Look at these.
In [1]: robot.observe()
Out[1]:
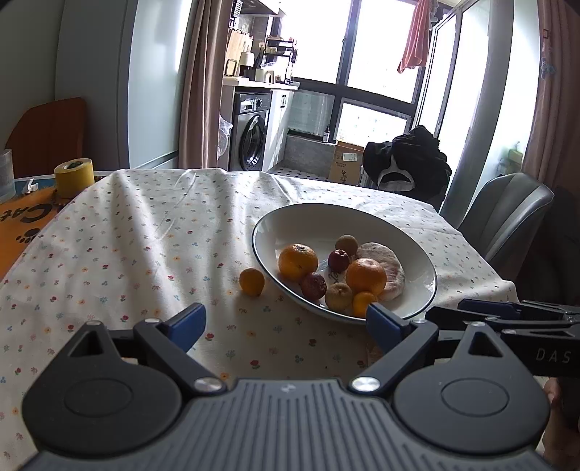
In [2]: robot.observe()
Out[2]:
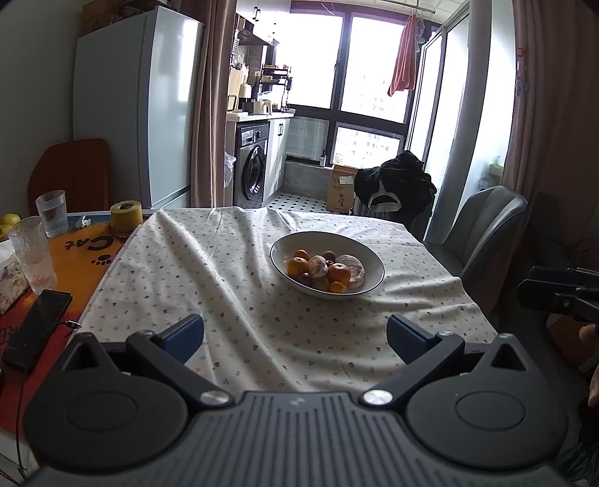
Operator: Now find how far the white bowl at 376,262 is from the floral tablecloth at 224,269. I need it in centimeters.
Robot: approx 28.4 cm
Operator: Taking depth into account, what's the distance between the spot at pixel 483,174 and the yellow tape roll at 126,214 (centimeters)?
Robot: Roughly 165.1 cm in a straight line.
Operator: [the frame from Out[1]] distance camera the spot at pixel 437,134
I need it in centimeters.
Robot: 167.1 cm from the camera.
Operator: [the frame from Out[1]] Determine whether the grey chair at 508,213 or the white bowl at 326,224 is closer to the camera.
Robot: The white bowl is closest.
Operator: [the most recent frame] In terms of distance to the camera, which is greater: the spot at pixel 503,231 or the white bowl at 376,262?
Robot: The farther one is the spot at pixel 503,231.
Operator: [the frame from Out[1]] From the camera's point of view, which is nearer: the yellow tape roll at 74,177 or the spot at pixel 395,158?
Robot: Going with the yellow tape roll at 74,177.
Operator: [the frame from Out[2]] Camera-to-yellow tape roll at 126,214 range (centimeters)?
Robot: Looks like 55.8 cm.
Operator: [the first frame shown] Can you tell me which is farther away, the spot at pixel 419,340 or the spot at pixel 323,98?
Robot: Probably the spot at pixel 323,98.
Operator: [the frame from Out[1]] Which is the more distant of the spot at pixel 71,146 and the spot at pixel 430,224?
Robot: It's the spot at pixel 71,146.
